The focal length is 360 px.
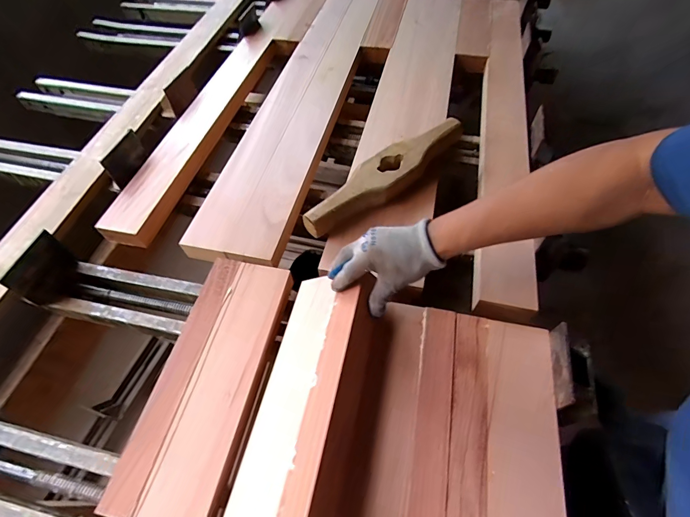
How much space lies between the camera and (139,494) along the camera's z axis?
444mm

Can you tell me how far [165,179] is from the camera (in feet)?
2.594

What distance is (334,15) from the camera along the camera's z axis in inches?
42.33

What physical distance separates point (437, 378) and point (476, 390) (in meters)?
0.055

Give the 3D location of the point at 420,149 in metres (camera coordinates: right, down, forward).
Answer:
(0.145, -0.207, 0.685)

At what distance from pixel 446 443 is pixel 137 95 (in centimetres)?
106.5

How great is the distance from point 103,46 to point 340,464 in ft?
4.537

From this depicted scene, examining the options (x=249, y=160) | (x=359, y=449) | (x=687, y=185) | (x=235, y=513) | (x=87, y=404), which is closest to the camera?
(x=687, y=185)

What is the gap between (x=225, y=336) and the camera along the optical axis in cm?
55.3

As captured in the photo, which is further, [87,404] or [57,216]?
[87,404]

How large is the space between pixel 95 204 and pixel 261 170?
1.193ft

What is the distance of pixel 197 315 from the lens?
567 mm

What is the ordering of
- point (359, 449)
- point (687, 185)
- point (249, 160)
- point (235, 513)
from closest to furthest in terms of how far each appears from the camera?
point (687, 185)
point (235, 513)
point (359, 449)
point (249, 160)

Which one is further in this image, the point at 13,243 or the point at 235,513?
the point at 13,243

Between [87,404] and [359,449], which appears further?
[87,404]

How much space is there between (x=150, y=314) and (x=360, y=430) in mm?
410

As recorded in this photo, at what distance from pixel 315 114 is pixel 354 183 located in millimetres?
302

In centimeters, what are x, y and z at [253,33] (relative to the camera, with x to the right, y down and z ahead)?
(-26.5, -65.6, 104.8)

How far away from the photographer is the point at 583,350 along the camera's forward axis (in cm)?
52.3

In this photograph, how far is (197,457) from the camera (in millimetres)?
482

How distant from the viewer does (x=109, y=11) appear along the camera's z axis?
1.269 metres

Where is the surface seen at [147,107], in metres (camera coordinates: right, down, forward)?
(-0.501, -0.384, 0.912)

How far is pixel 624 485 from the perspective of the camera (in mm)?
413
